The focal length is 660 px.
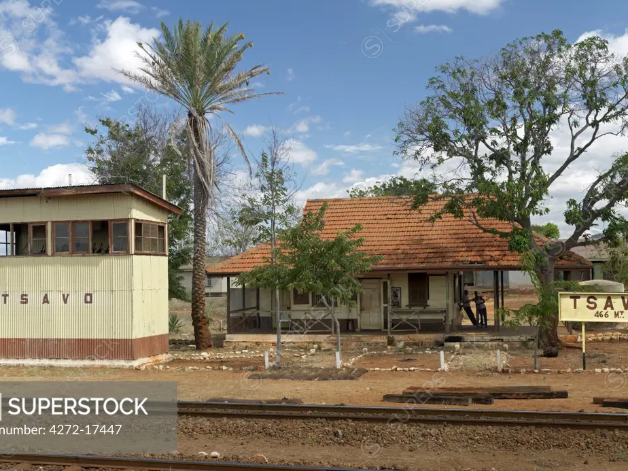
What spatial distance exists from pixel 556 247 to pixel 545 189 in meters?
2.20

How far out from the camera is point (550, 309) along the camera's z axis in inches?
713

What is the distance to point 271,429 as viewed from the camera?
1116 cm

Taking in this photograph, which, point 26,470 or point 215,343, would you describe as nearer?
point 26,470

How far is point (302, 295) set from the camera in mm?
25911

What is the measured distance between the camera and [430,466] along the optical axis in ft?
29.7

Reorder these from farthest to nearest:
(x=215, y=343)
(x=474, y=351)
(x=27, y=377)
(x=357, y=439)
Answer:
(x=215, y=343) → (x=474, y=351) → (x=27, y=377) → (x=357, y=439)

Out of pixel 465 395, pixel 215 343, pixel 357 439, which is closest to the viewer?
pixel 357 439

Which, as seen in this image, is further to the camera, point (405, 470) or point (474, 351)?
point (474, 351)

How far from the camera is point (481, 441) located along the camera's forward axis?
1022 cm

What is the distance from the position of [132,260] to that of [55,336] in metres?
3.43

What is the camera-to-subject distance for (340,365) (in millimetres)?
18827

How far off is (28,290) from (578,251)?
4967 centimetres

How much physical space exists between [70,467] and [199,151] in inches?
601

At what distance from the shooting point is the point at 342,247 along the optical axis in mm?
18798

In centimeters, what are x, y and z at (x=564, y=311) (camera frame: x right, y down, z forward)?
(644, 196, 1716)

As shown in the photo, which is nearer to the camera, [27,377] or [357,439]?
[357,439]

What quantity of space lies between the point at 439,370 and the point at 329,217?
477 inches

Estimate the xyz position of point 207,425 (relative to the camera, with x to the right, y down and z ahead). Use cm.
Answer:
(-188, 335, 1163)

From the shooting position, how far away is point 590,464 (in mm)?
9108

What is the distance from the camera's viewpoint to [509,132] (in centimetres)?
2122

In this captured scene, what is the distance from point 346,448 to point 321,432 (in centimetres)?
83

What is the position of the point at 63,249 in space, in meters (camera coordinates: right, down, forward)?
(-7.78, 0.44, 20.44)
